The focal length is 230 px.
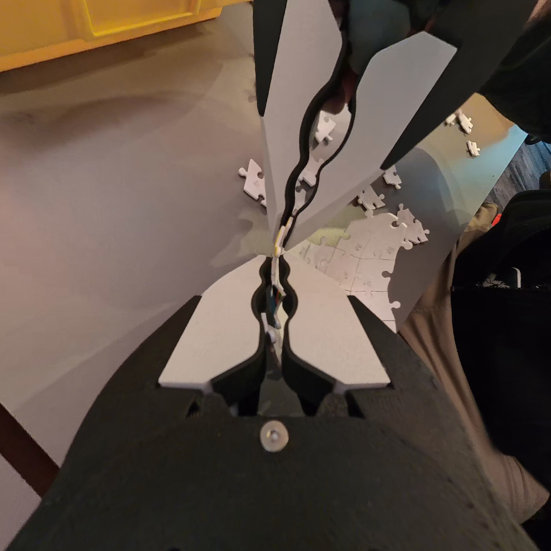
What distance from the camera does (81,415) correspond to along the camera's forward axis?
0.360 ft

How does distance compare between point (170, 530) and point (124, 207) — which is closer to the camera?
point (170, 530)

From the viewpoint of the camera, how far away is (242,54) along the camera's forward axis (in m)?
0.200

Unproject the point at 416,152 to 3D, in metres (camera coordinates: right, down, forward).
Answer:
(0.191, -0.167, 0.313)

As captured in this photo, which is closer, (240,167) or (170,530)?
(170,530)

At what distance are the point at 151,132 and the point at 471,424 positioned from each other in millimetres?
418

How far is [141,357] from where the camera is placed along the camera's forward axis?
0.070 m

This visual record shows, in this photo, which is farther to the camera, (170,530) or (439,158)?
(439,158)

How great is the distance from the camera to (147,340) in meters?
0.075

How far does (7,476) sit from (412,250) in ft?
1.111

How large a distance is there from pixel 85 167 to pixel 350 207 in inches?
8.05

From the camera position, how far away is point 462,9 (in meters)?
0.073

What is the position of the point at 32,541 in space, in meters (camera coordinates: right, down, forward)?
(-0.041, 0.045, 0.039)

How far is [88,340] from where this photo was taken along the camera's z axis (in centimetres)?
11.6

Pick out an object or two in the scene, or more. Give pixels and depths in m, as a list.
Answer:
- yellow bin (89,23): 0.111 m
- grey table (119,208): 0.134 m

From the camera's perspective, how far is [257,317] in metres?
0.085

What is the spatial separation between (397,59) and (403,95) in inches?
0.44

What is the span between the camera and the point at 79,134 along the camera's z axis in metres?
0.131
